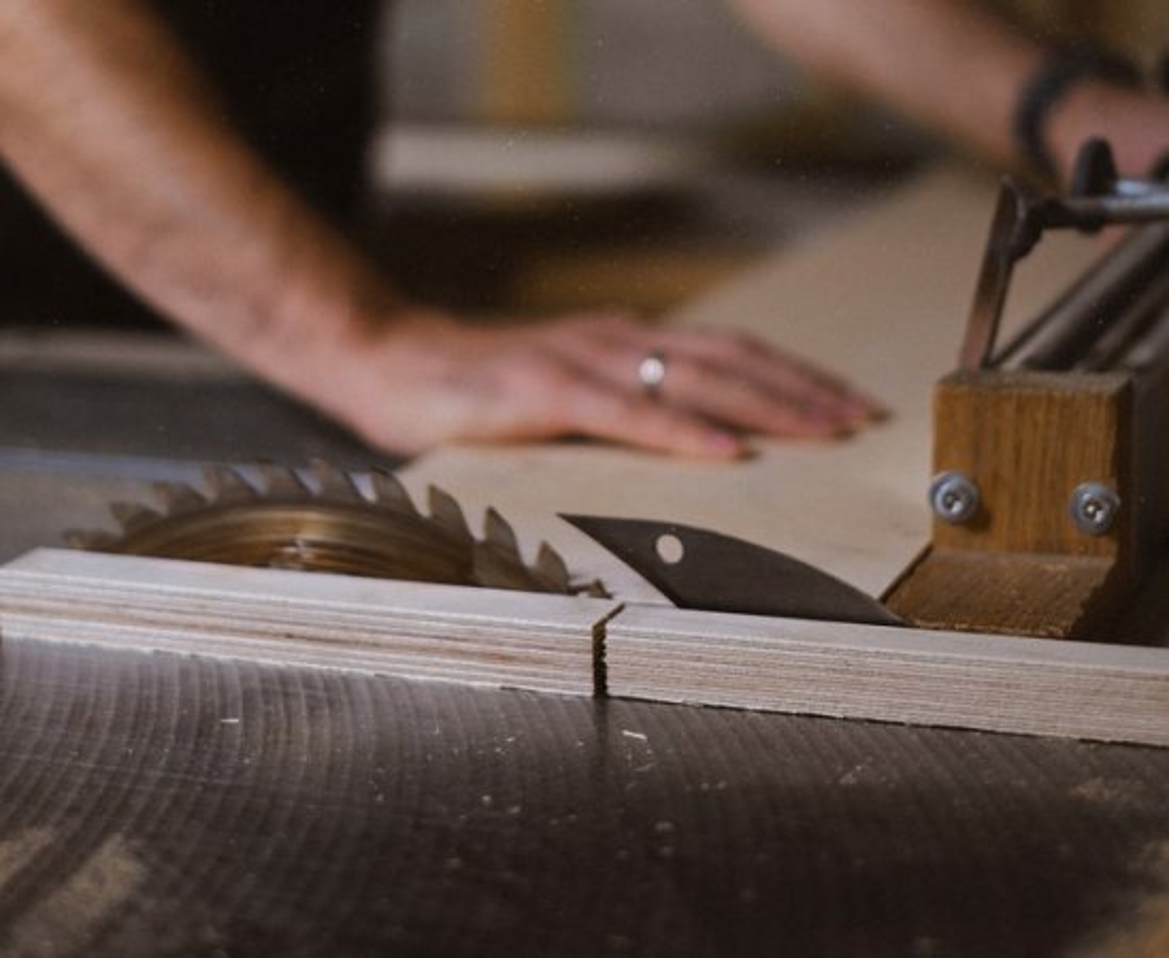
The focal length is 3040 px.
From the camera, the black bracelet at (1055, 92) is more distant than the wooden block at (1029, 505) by 36.0 cm.
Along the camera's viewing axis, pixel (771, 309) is 124.4 cm out.
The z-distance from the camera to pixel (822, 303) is 125.3 cm.
